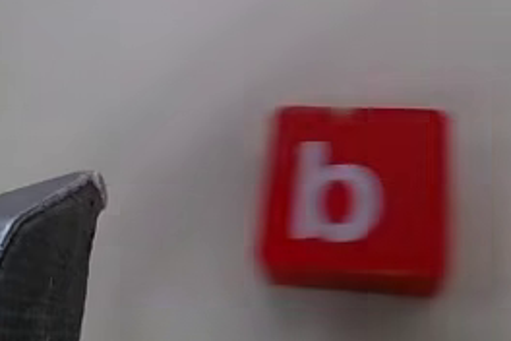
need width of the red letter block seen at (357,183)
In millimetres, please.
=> Roughly 28 millimetres.
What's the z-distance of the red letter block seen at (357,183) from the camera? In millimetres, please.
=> Roughly 120 millimetres.
